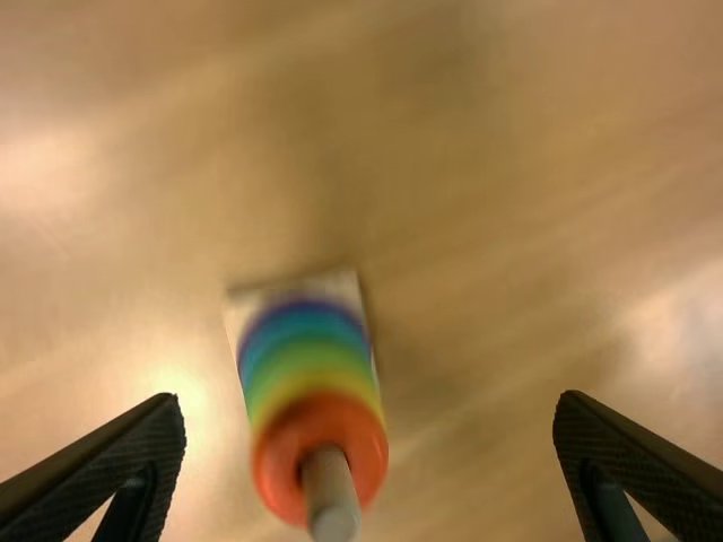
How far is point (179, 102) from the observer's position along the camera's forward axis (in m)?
0.266

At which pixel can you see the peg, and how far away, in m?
[330, 497], 0.117 m

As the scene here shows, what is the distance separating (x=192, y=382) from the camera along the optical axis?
28.1cm

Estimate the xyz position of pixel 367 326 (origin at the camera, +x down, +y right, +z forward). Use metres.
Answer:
(0.039, 0.002, 0.300)

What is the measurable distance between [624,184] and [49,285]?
39.6 cm

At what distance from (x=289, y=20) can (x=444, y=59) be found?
104 millimetres

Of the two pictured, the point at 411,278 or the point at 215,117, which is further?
the point at 411,278

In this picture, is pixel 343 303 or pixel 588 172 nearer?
pixel 343 303

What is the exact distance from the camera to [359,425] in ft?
0.499

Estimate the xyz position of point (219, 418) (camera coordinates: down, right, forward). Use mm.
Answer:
(97, -95, 286)

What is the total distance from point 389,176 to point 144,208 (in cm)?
15.5

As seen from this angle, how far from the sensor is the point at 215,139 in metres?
0.272

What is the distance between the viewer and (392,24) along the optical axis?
0.942ft

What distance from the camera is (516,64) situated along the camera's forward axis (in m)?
0.306

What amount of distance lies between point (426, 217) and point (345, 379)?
0.159 metres

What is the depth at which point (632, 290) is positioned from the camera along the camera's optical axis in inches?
13.33

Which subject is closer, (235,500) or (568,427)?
(568,427)

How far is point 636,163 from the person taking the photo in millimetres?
331

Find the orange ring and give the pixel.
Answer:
(284, 459)
